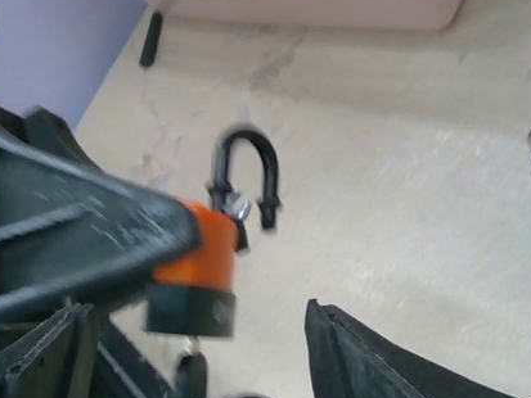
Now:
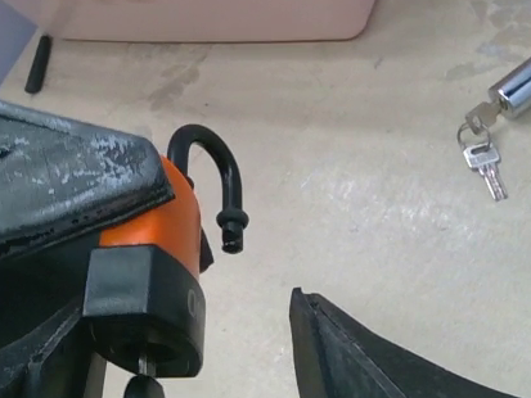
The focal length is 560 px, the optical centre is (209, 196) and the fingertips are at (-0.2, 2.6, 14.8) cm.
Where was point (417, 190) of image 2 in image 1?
[485, 185]
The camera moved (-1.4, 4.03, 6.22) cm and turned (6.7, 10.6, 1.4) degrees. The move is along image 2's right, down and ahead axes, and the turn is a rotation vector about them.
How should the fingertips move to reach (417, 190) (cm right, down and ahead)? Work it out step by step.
Same point in image 1: (485, 185)
Lens distortion: small
Corrected for the turn = (485, 185) rotated by (-6.7, -10.6, -1.4) degrees = (367, 244)
Parallax in y = 244 − 190 = 54 px
Pixels from centre = 244 − 196 = 48 px
Depth = (focal length × move down − pixels from centre × move ahead) ÷ parallax = (560 × 4.03 − 48 × 6.22) ÷ 54 = (2256.8 − 298.56) ÷ 54 = 1958.24 ÷ 54 = 36.3 cm
Right of the camera = (x − centre x) × depth ÷ focal length = (417 − 209) × 36.3 ÷ 560 = 13.5 cm
Down from the camera = (y − centre y) × depth ÷ focal length = (190 − 196) × 36.3 ÷ 560 = -0.4 cm
From the fingertips = (right, down, depth) − fingertips = (13.5, -0.4, 36.3) − (-0.2, 2.6, 14.8) = (13.7, -3.0, 21.5) cm
Between the fingers? no
